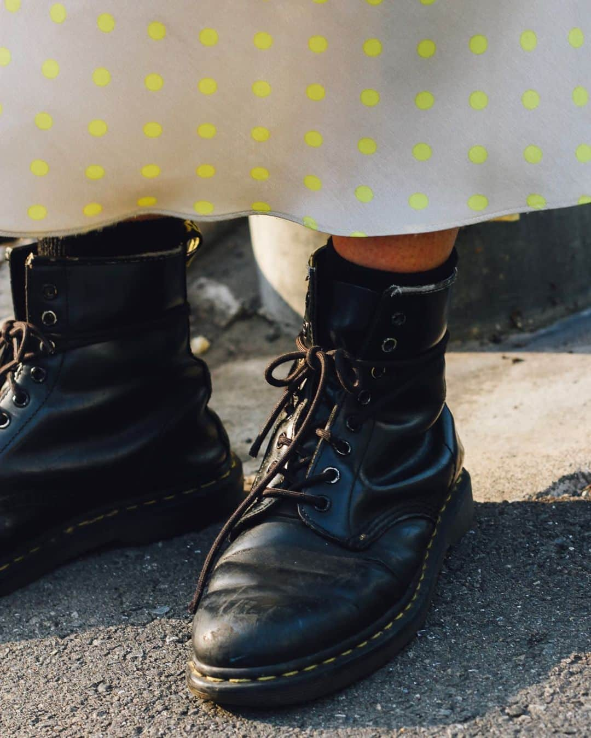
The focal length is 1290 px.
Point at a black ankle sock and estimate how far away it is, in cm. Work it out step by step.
Location: (118, 239)
Opposite edges: (37, 251), (186, 230)
Apparent size = sqrt((186 - 37)**2 + (251 - 230)**2) = 150 px
Actual size ~ 9.4 cm
Depth = focal length * actual size / apparent size = 1290 * 9.4 / 150 = 80.8 cm
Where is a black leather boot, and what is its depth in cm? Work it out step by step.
Location: (338, 503)
Opposite edges: (264, 706), (453, 267)
Apparent size = sqrt((453 - 264)**2 + (706 - 267)**2) = 478 px
Actual size ~ 26.7 cm
Depth = focal length * actual size / apparent size = 1290 * 26.7 / 478 = 72.1 cm
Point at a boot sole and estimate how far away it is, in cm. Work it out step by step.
Location: (351, 649)
Opposite edges: (225, 704), (473, 509)
Apparent size = sqrt((473 - 225)**2 + (704 - 509)**2) = 315 px
Actual size ~ 16.4 cm
Depth = focal length * actual size / apparent size = 1290 * 16.4 / 315 = 67.2 cm
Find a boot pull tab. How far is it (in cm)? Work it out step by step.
Location: (192, 241)
Opposite edges: (187, 267), (192, 221)
Apparent size = sqrt((192 - 187)**2 + (267 - 221)**2) = 46 px
Actual size ~ 3.1 cm
Depth = focal length * actual size / apparent size = 1290 * 3.1 / 46 = 86.9 cm
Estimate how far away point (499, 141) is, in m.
0.661
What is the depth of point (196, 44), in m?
0.661
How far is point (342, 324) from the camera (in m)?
0.725
